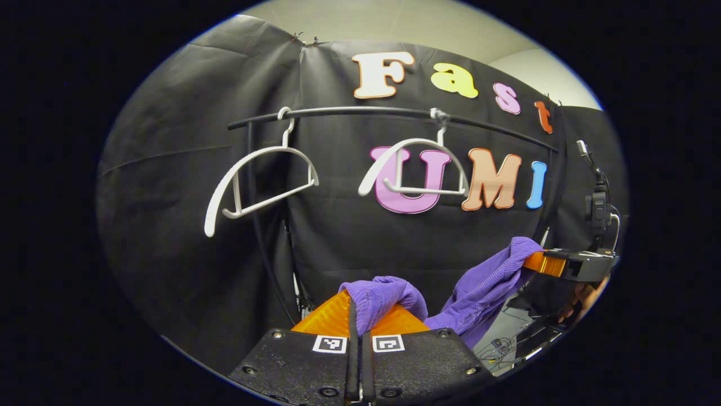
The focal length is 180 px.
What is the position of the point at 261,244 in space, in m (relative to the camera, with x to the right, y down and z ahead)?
(-0.212, 0.093, 0.338)

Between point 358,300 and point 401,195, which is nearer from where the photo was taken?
point 358,300

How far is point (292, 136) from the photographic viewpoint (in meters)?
0.602

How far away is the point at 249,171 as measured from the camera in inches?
11.51

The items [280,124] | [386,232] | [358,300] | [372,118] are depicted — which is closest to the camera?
[358,300]

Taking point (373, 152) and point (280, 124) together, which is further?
point (373, 152)

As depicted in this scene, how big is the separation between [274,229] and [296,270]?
0.288 m

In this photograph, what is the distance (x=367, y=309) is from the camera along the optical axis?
9.3 centimetres

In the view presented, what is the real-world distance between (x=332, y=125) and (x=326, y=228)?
17.98 inches

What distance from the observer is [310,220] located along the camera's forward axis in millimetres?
703

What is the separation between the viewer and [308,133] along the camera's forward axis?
61.0cm

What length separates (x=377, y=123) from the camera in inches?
23.51

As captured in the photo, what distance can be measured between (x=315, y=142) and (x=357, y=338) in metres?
0.672

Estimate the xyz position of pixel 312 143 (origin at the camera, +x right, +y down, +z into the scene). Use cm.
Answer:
(-17.9, -26.6, 62.2)

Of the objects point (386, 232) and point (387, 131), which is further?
point (386, 232)

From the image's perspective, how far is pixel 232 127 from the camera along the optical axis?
0.854ft

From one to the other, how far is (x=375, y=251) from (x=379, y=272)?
12.9 cm

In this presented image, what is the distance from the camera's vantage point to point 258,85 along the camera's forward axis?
37.1 centimetres

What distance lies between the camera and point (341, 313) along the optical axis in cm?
9.4

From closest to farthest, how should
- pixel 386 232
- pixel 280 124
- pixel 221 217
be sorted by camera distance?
pixel 221 217, pixel 280 124, pixel 386 232

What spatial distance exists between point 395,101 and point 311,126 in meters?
0.339

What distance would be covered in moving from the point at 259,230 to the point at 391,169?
19.36 inches

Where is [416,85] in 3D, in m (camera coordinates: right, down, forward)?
(0.225, -0.542, 0.540)
